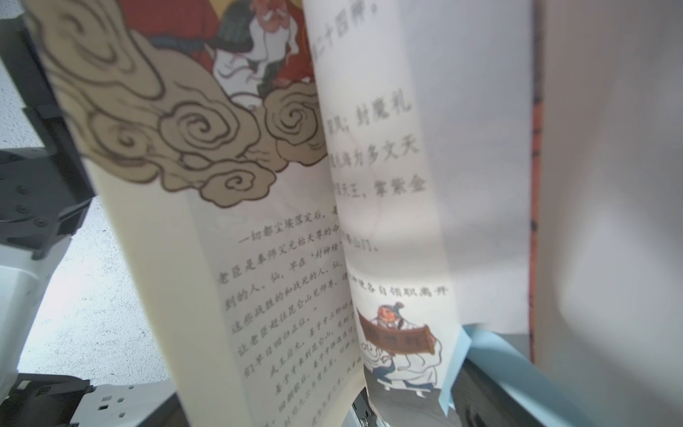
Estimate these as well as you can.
### Range to the spot at pixel (286,143)? In metres, please.
Maybe 0.083 meters.

### Q: distance between the spot at pixel (455,78) and the spot at pixel (237,82)? In metres, please.
Approximately 0.061 meters.

### Is the spot at pixel (165,172) less than 0.1 meters away from where the picture was taken?
Yes

### Now determine: the spot at pixel (242,84) or the spot at pixel (96,332), which is farther from the camera?
The spot at pixel (96,332) is the more distant one.

